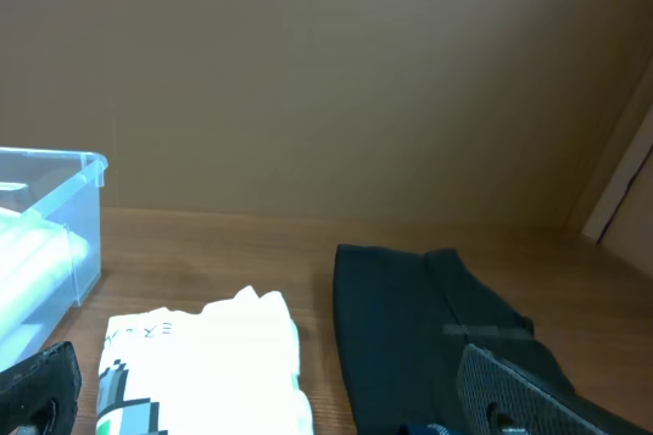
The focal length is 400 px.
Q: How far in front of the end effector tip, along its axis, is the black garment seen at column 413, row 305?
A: 23.2cm
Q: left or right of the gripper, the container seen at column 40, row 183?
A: left
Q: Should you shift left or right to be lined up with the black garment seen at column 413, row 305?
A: right
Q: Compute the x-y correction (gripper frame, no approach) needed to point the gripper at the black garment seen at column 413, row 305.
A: right: 12.4cm, down: 15.7cm
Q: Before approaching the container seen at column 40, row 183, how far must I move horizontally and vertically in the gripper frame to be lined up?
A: left: 25.6cm, down: 6.9cm
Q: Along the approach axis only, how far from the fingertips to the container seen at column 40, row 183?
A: 32.2cm
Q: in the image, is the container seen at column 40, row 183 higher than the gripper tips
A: yes
